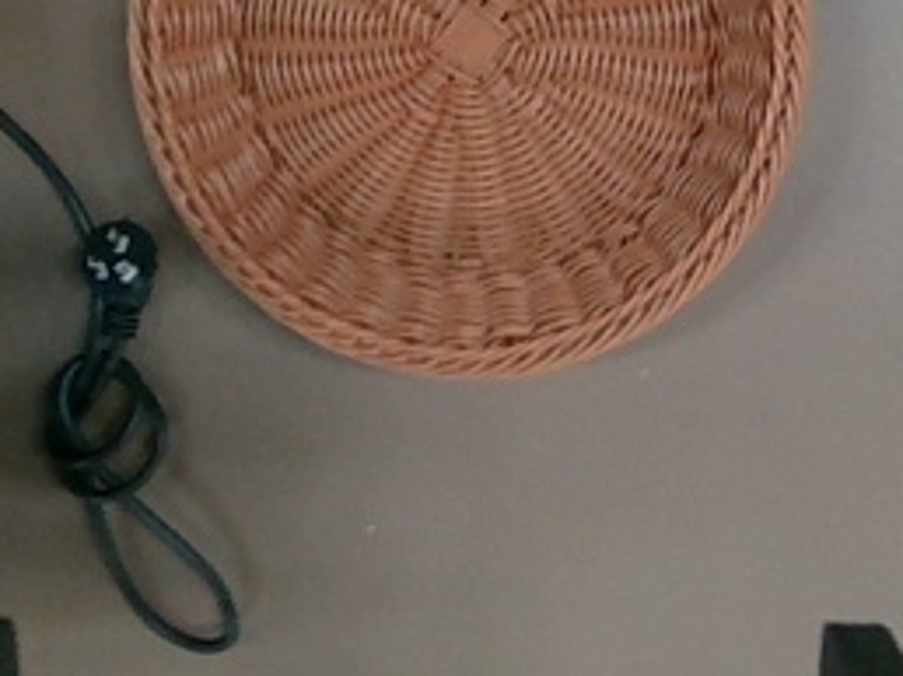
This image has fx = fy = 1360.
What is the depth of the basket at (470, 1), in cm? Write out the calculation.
True size ~ 28.8 cm
Edges: (131, 33), (806, 33)
Size in the image = 806 - 131 = 675 px
Distance = focal length * true size / size in the image = 1360 * 28.8 / 675 = 58.0 cm
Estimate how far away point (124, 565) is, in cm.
69.4
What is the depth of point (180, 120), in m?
0.600
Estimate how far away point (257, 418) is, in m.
0.677
